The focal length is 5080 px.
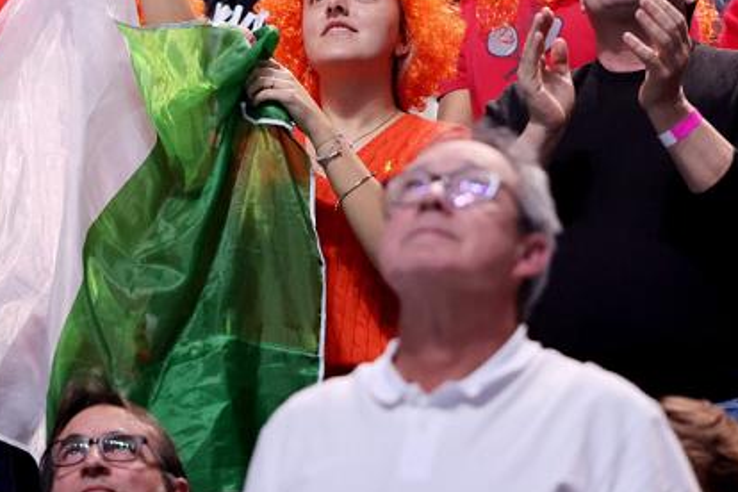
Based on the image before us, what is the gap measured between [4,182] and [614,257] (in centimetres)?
197

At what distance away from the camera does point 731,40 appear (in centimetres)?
1269

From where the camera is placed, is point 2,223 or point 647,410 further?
point 2,223

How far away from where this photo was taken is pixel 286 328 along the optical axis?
11191 mm

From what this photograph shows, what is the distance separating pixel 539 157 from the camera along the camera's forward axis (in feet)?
33.8

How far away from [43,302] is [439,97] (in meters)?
1.91

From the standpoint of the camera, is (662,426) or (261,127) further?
(261,127)

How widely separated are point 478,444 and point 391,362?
1.24 ft

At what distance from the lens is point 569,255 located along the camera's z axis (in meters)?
10.3

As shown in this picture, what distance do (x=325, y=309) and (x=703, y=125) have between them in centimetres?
149

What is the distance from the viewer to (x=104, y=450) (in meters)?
10.8

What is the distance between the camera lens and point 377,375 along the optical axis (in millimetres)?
7754

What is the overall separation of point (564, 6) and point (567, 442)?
18.2ft

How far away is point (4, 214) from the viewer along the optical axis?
11582 millimetres

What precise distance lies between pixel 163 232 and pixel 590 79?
1.11 meters

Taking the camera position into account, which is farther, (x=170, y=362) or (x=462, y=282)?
(x=170, y=362)

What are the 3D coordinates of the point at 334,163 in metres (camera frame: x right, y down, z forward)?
(-0.08, -0.18, 11.06)

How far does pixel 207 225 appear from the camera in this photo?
1132 centimetres

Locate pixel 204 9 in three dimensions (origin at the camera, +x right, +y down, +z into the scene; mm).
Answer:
(-432, -618, 13287)

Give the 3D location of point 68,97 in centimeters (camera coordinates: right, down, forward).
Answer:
(-70, -35, 1184)

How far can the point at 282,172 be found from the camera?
37.2ft
